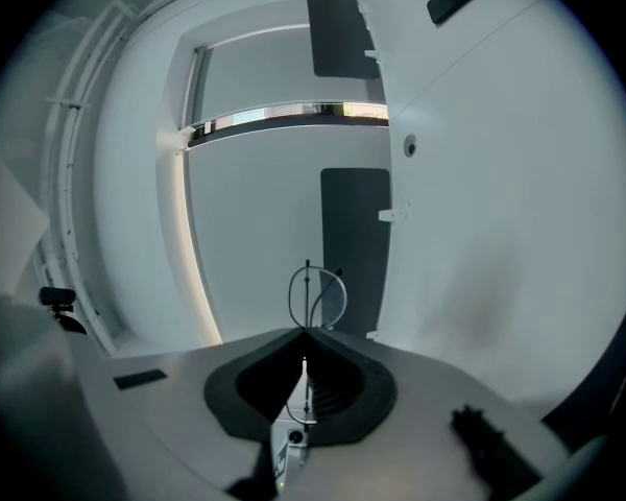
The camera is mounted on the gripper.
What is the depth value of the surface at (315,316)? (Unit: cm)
Approximately 77.5 centimeters
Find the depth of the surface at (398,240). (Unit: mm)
Approximately 477 millimeters
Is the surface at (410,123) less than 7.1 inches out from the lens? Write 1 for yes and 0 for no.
0
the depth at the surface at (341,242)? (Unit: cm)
Approximately 52.3 centimeters
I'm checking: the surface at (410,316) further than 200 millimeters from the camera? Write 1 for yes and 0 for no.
1
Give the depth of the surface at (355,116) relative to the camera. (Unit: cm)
Approximately 60.5 centimeters
